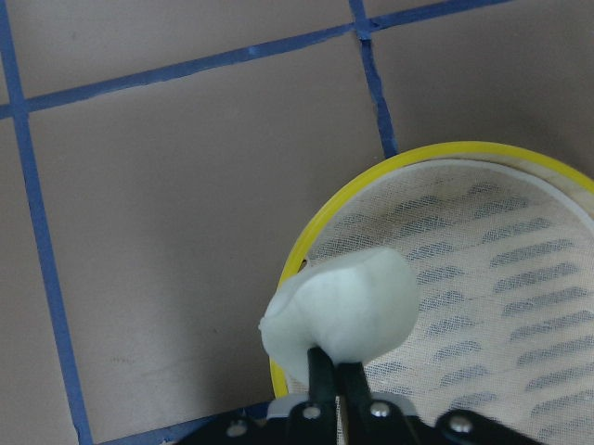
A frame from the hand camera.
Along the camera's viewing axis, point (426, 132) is 30.0 centimeters out.
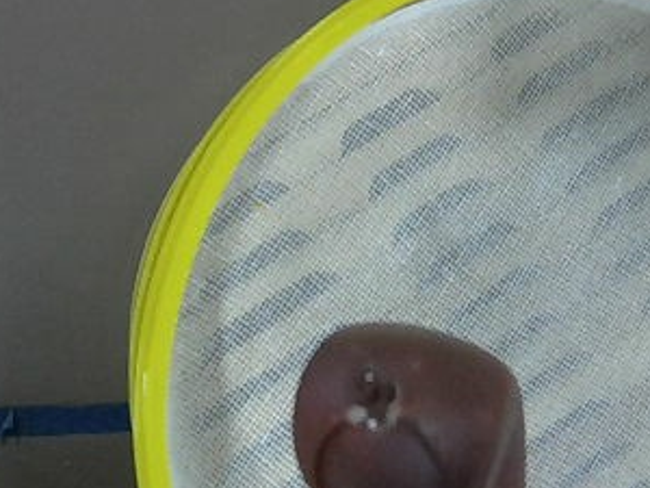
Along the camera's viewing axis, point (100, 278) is 34.7 centimeters out.
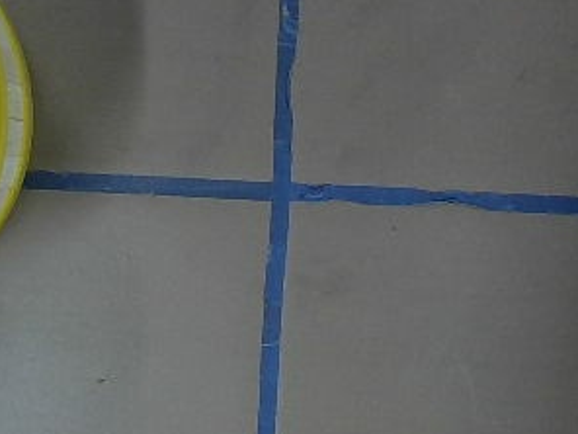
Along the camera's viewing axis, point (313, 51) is 49.1 centimeters out.
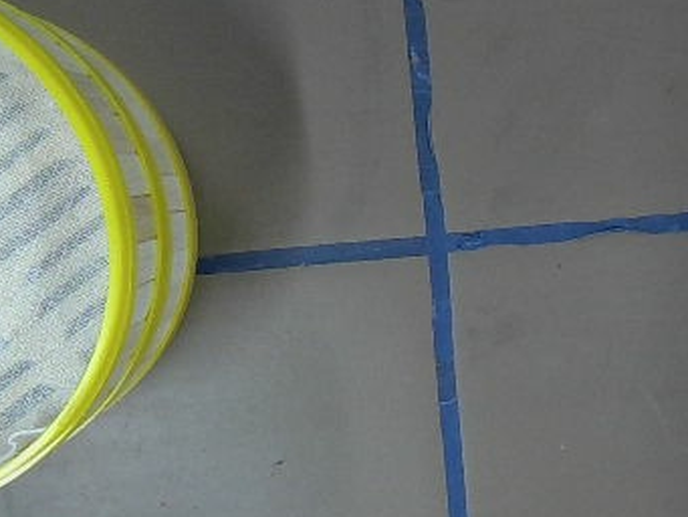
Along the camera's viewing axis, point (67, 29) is 48.9 centimeters out.
